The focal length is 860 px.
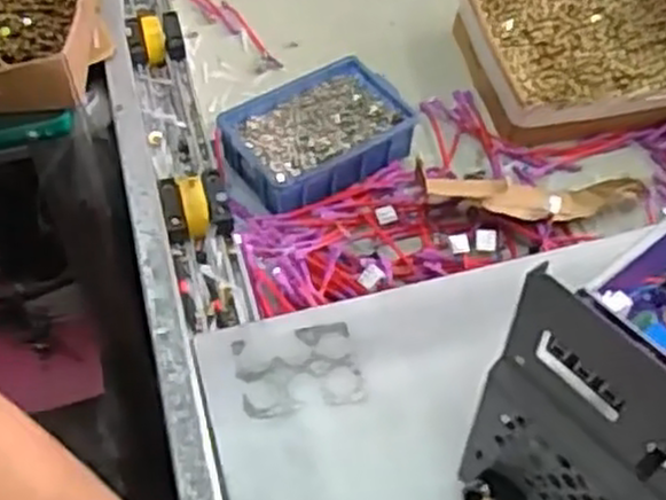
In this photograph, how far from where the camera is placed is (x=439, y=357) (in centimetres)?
54.7

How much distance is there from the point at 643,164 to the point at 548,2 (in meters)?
0.193

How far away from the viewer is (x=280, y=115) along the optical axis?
733 millimetres

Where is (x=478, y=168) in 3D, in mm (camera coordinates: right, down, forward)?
(126, -73, 762)

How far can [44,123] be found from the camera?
660 mm

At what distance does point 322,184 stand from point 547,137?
0.205 metres

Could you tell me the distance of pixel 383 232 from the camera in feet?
2.276

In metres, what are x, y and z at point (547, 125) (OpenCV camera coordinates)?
(0.181, -0.108, 0.743)

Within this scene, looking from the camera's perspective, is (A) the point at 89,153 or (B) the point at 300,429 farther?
(A) the point at 89,153

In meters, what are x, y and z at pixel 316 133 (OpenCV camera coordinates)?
(-0.014, -0.100, 0.731)

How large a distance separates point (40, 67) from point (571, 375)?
1.450ft

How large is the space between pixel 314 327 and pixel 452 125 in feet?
0.947

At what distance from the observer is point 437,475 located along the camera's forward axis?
19.54 inches

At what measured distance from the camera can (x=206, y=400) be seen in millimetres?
529

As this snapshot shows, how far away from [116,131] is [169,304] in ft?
0.577

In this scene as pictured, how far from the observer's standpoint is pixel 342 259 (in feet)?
2.197

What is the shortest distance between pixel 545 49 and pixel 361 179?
227 millimetres

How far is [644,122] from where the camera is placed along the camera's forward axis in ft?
2.488

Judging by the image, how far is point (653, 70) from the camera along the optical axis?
2.571ft
